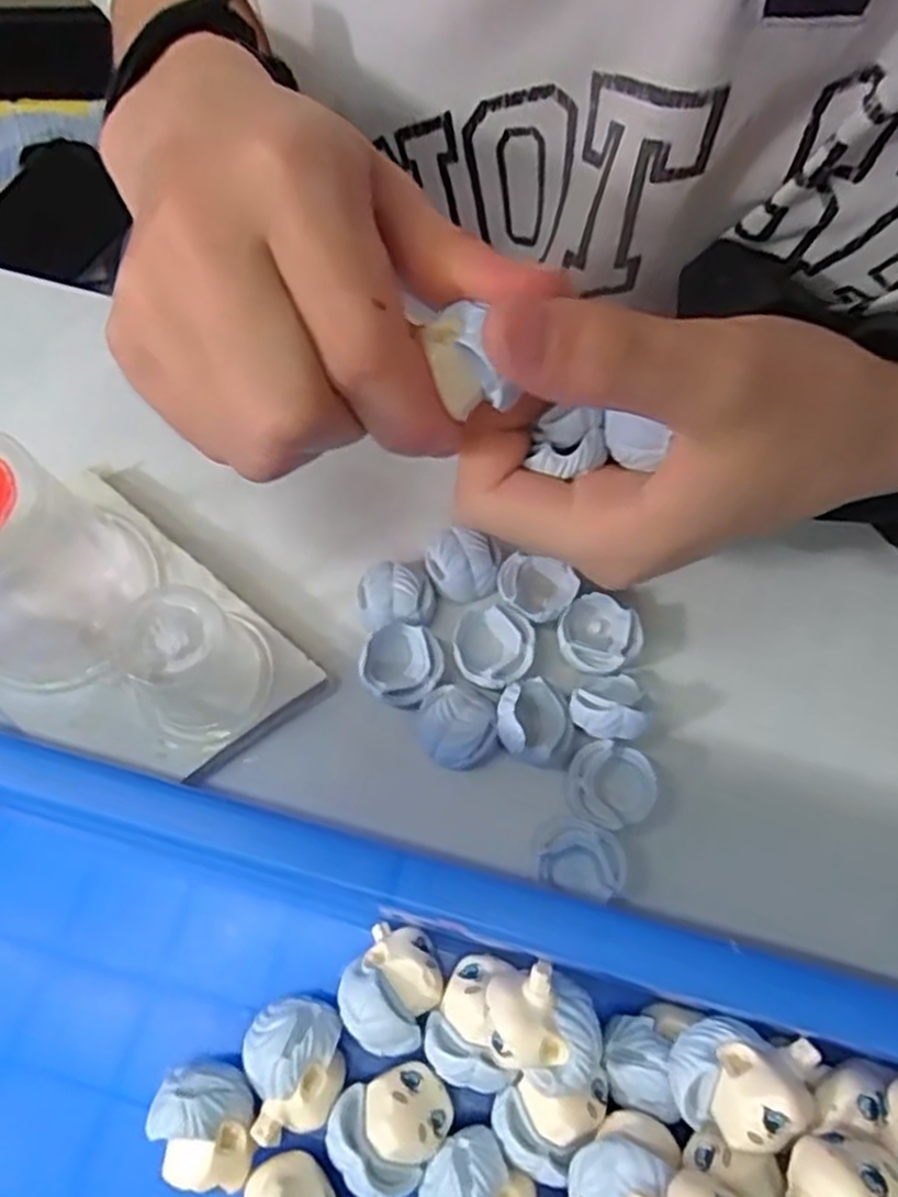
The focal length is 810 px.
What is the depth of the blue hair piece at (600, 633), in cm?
24.3
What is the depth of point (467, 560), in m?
0.24
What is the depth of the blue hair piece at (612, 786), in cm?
22.5
